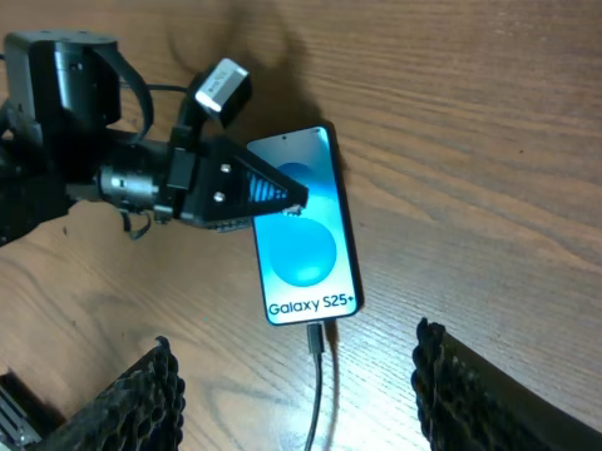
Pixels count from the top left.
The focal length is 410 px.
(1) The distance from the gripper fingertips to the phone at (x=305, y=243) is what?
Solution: Approximately 241 millimeters
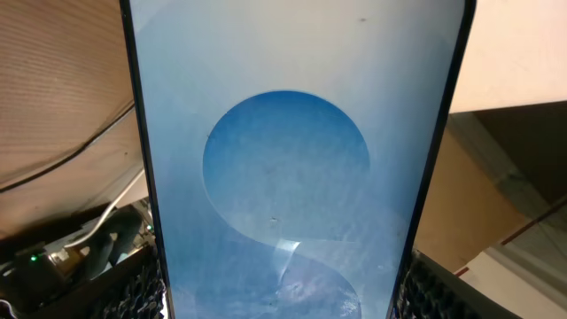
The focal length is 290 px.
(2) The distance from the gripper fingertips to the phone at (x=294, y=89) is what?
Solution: Approximately 58 millimeters
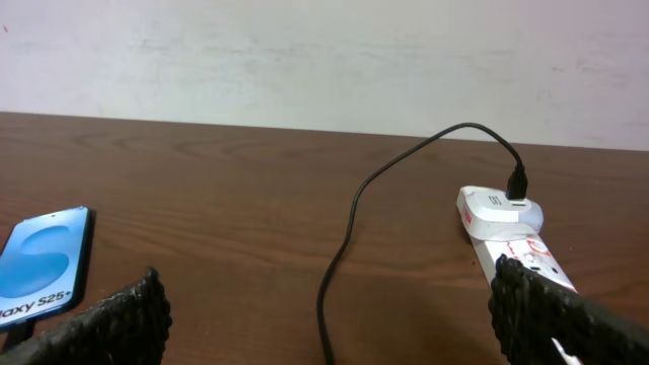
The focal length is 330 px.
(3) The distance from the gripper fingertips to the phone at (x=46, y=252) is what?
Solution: Approximately 366 millimeters
